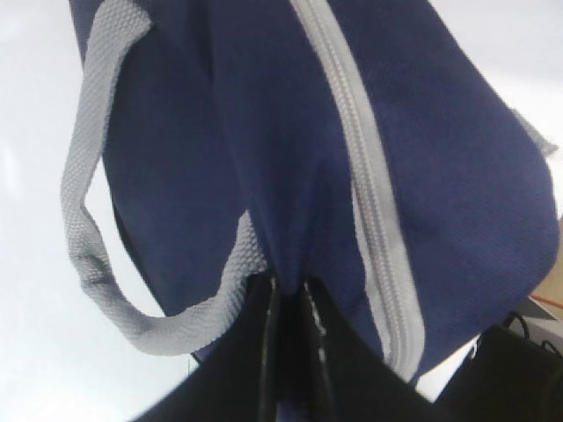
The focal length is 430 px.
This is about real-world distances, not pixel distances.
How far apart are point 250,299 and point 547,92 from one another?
389 millimetres

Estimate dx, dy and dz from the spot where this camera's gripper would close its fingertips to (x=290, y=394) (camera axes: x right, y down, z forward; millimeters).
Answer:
(0, 14, -20)

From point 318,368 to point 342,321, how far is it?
17mm

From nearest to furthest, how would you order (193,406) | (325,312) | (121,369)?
(193,406) → (325,312) → (121,369)

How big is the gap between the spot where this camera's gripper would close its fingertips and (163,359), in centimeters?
23.9

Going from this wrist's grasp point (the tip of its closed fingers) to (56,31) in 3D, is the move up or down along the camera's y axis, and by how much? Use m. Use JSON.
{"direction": "up", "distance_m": 0.175}

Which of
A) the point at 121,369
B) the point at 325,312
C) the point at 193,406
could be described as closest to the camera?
the point at 193,406

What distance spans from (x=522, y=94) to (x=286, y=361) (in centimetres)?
37.2

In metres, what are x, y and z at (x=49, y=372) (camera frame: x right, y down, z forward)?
(-0.170, 0.129, 0.320)

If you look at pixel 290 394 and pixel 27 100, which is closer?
pixel 290 394

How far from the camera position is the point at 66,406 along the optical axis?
0.315 m

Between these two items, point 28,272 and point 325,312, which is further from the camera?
point 28,272

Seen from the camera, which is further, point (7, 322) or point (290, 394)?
point (7, 322)

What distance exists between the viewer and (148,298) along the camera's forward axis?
333mm

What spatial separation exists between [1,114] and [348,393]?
393 millimetres

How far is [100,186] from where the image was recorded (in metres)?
0.350

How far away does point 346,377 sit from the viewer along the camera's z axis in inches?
2.83

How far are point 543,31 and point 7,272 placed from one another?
50.1 centimetres

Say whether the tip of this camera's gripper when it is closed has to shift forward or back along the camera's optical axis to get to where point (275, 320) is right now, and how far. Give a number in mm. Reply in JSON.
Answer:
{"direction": "back", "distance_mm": 25}

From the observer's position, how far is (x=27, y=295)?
1.087 feet

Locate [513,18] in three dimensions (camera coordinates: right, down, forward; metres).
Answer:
(0.213, -0.164, 0.402)

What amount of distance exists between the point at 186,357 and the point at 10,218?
6.97 inches

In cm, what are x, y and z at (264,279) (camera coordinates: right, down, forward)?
(-0.5, 2.2, 11.5)

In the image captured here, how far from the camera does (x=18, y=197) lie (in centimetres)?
34.7

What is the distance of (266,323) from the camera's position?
9.1 cm

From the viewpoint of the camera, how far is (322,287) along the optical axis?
0.366 ft

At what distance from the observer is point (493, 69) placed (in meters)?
0.389
